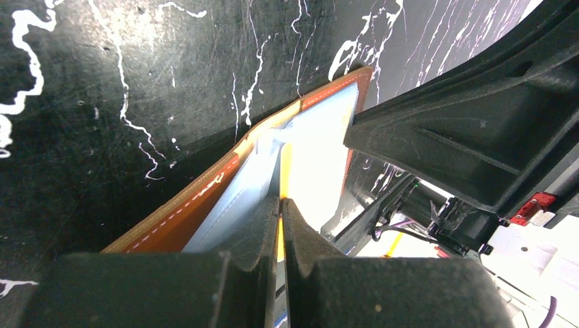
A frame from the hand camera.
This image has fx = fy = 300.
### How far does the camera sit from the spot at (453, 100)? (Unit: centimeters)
around 13.0cm

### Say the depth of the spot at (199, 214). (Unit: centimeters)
around 11.4cm

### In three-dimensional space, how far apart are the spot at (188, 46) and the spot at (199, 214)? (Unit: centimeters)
around 6.2cm

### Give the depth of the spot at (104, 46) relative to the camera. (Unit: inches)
around 2.5in

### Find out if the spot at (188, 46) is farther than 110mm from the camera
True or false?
false

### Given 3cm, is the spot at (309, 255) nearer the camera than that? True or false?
false

